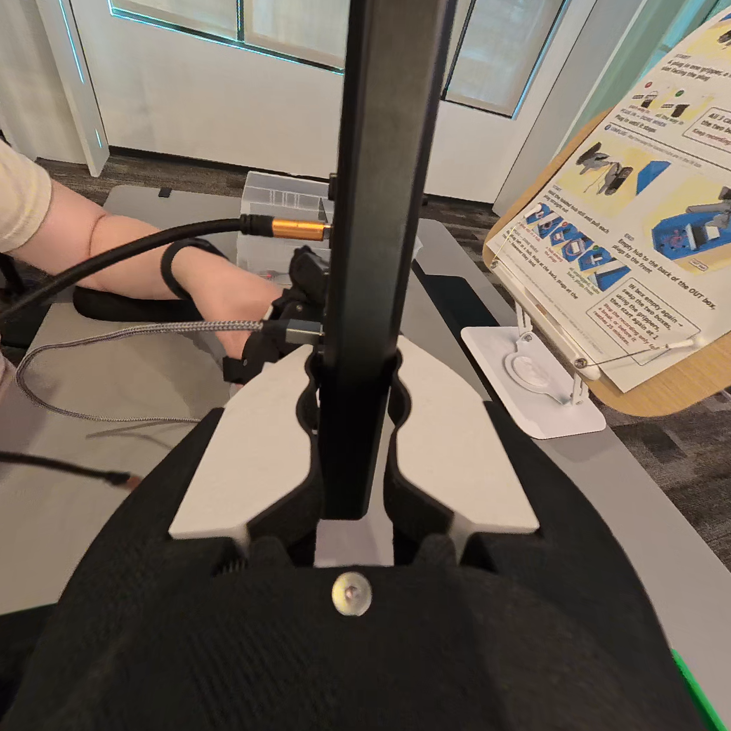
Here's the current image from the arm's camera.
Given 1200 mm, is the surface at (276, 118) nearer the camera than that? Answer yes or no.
No.
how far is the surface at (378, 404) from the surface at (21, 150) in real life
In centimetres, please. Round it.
299 cm.
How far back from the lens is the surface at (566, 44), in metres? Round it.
2.59 m.
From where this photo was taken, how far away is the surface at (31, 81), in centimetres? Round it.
180 cm.
